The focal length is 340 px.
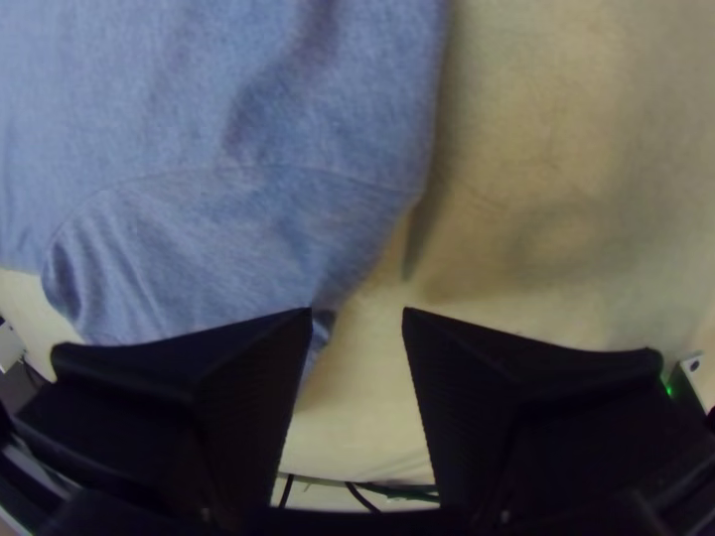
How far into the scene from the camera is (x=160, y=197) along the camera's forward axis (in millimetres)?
119

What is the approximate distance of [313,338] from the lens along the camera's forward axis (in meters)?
0.139

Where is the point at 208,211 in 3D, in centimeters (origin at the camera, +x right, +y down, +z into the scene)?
(-5.6, -2.0, 11.8)

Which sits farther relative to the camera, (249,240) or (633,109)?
(249,240)

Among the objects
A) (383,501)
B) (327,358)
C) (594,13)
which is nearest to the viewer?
(594,13)

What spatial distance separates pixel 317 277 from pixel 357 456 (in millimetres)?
138

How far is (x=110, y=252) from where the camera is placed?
5.61 inches

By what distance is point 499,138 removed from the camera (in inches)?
3.47

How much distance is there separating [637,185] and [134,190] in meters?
0.193

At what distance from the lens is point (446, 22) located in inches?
2.85

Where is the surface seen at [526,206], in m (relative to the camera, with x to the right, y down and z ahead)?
(0.054, -0.018, 0.097)

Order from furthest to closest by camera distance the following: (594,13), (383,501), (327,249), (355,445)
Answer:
1. (383,501)
2. (355,445)
3. (327,249)
4. (594,13)

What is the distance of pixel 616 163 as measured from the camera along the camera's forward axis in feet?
0.272

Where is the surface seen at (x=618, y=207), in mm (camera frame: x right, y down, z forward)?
(89, -18, 90)

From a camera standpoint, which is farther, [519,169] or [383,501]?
[383,501]

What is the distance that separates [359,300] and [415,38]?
91 mm

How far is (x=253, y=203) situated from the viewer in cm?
11.3

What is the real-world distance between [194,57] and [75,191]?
0.342 feet

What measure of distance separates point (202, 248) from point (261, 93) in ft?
0.220

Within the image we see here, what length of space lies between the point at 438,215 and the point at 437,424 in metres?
0.062

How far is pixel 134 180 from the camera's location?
0.117 metres

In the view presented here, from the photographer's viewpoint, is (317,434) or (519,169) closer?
(519,169)

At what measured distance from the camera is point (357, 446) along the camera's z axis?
0.613ft
